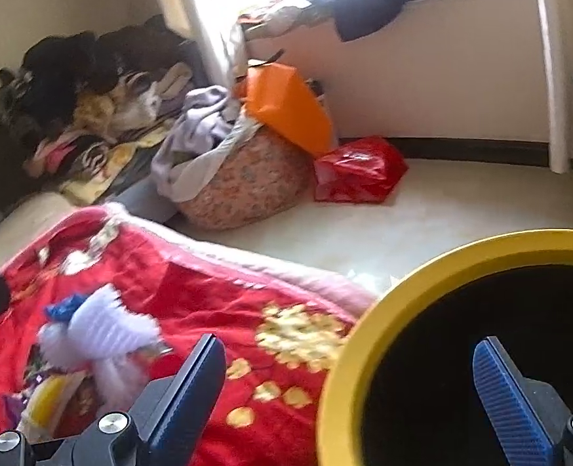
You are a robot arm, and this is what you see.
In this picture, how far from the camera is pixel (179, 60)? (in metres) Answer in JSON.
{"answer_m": 1.81}

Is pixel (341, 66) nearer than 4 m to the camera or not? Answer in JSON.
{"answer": true}

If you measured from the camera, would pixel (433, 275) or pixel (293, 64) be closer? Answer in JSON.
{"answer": "pixel (433, 275)"}

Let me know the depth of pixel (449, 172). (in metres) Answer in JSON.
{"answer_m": 1.40}

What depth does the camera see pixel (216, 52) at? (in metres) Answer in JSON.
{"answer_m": 1.73}

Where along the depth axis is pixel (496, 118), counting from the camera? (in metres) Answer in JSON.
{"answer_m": 1.23}

